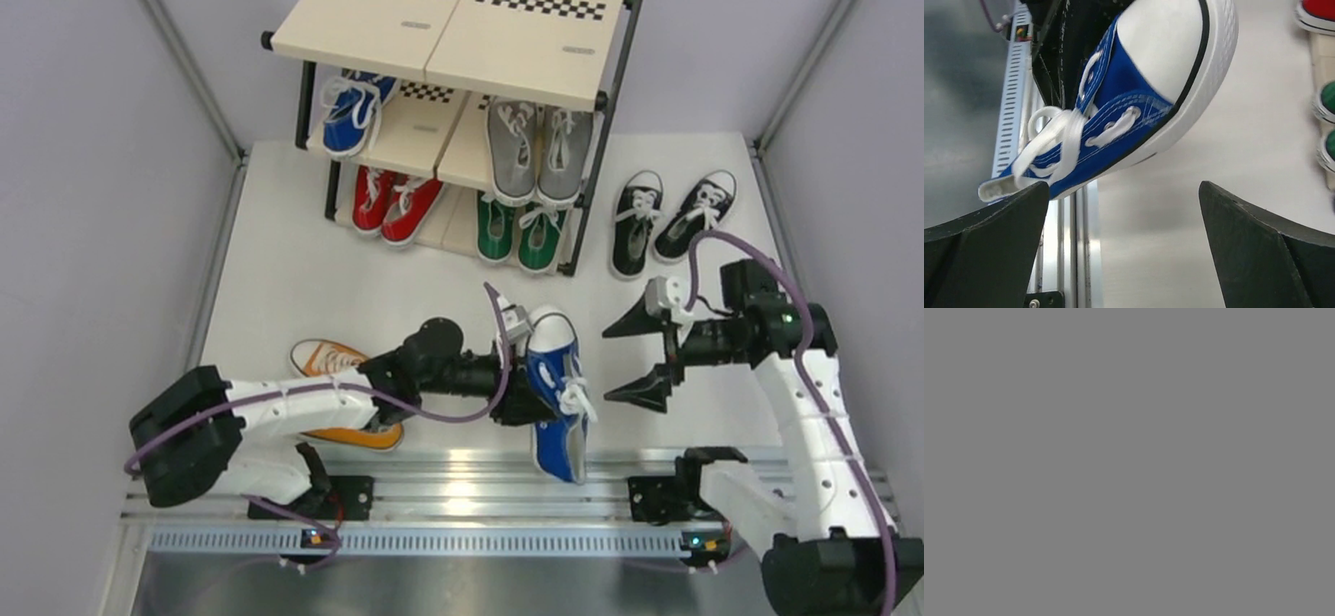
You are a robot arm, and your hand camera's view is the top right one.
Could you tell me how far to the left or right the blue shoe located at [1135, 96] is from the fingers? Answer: Roughly 0.008 metres to the right for the blue shoe located at [1135, 96].
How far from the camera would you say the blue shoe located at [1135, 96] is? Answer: Roughly 0.152 metres from the viewpoint.
